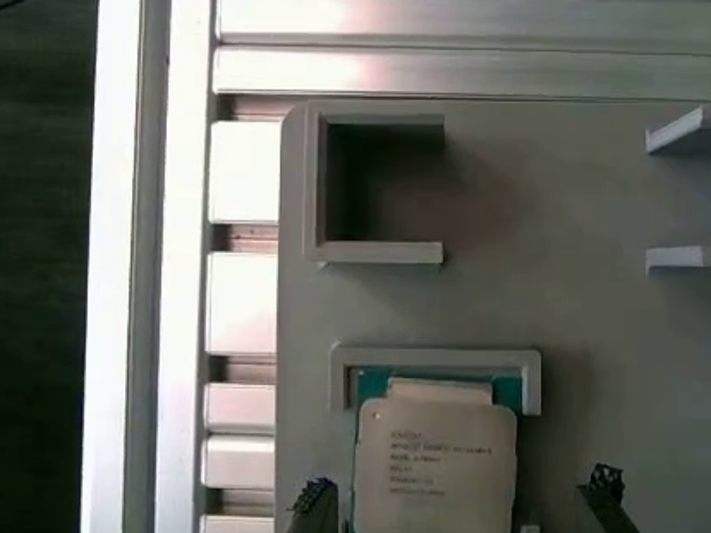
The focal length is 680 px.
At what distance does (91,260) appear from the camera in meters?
0.22

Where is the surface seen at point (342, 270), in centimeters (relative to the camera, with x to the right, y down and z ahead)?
(-0.3, 0.1, 20.1)

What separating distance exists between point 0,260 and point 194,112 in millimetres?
1036

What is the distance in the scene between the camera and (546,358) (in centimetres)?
19.6

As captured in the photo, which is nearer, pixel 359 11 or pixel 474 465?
pixel 474 465

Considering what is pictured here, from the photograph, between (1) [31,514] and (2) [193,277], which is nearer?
(2) [193,277]

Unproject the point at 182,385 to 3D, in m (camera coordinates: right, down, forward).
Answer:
(-0.052, 0.036, 0.214)

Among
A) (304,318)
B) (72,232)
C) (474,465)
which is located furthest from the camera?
(72,232)

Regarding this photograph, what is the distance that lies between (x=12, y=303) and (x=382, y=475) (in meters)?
1.07

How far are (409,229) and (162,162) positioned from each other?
8.1 cm

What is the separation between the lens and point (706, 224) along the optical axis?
0.622ft

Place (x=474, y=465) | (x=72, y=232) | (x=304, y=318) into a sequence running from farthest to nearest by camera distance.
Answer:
1. (x=72, y=232)
2. (x=304, y=318)
3. (x=474, y=465)

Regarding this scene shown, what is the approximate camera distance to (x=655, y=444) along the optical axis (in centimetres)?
19.3

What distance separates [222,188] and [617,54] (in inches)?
5.00

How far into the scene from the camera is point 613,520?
12.3 centimetres

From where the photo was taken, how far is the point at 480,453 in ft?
0.60

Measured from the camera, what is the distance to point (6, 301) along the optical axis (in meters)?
1.11

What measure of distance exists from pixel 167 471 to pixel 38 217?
100.3 centimetres

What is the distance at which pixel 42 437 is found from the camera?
3.626 ft

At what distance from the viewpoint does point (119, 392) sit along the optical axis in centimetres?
21.6

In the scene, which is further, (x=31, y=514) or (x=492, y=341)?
(x=31, y=514)

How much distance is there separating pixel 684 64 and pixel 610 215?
0.173ft

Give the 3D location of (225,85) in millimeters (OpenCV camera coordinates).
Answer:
(-40, -56, 211)
